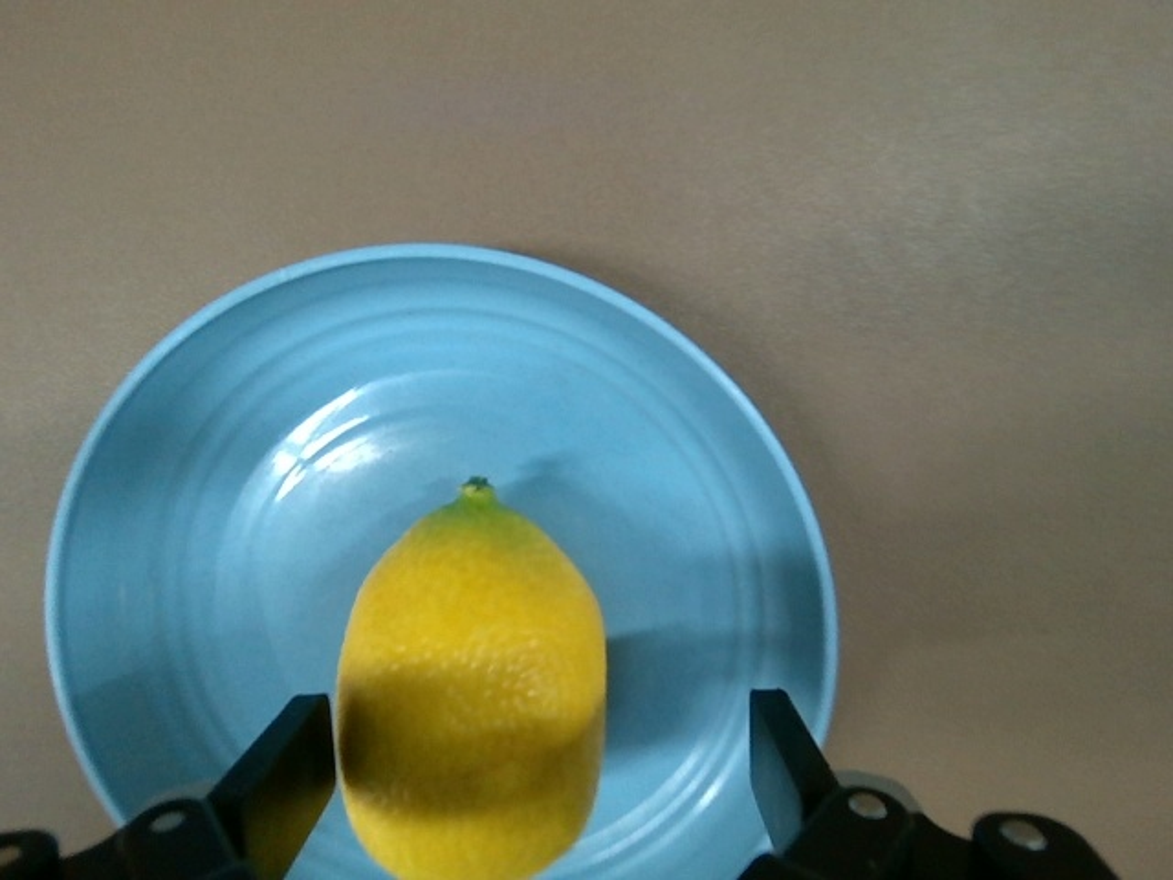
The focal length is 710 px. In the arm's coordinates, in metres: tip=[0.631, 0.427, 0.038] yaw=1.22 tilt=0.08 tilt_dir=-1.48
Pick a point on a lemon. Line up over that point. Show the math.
Lemon: at (473, 649)
Going straight down, the gripper lands at: (544, 701)
Offset right in the picture ≈ -0.012 m
Offset up in the picture ≈ 0.021 m
Picture right, in the arm's axes = (cos(yaw), sin(yaw)) = (cos(1.22), sin(1.22)) = (0.344, 0.939)
Picture up, in the arm's axes = (-sin(yaw), cos(yaw)) = (-0.939, 0.344)
Move = offset right * picture right + offset up * picture up = -0.012 * (0.344, 0.939) + 0.021 * (-0.939, 0.344) = (-0.024, -0.004) m
New position = tip + move = (0.631, 0.427) + (-0.024, -0.004) = (0.607, 0.423) m
Length of the move = sqrt((-0.024)^2 + (-0.004)^2) = 0.024 m
Lined up to begin with (within 0.02 m)? 0.024 >= 0.02, so no
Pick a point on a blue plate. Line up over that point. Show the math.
Blue plate: at (327, 402)
Going straight down, the gripper lands at: (544, 701)
Offset right in the picture ≈ -0.059 m
Offset up in the picture ≈ 0.067 m
Picture right, in the arm's axes = (cos(yaw), sin(yaw)) = (cos(1.22), sin(1.22)) = (0.344, 0.939)
Picture up, in the arm's axes = (-sin(yaw), cos(yaw)) = (-0.939, 0.344)
Move = offset right * picture right + offset up * picture up = -0.059 * (0.344, 0.939) + 0.067 * (-0.939, 0.344) = (-0.083, -0.032) m
New position = tip + move = (0.631, 0.427) + (-0.083, -0.032) = (0.548, 0.395) m
Length of the move = sqrt((-0.083)^2 + (-0.032)^2) = 0.089 m
Lined up to begin with (within 0.02 m)? 0.089 >= 0.02, so no
